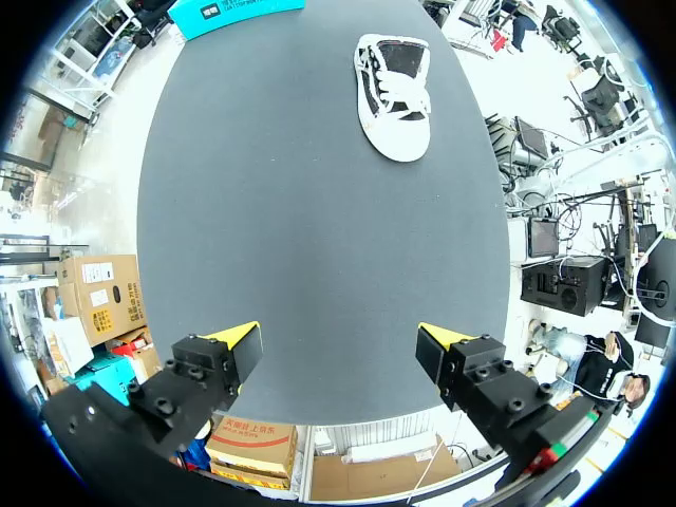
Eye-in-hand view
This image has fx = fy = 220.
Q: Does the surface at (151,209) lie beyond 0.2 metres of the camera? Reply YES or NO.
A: YES.
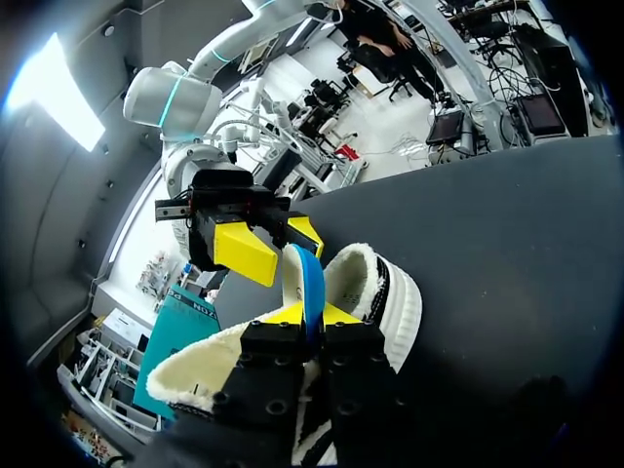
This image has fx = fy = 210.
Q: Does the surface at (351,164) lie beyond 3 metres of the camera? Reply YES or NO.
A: NO.
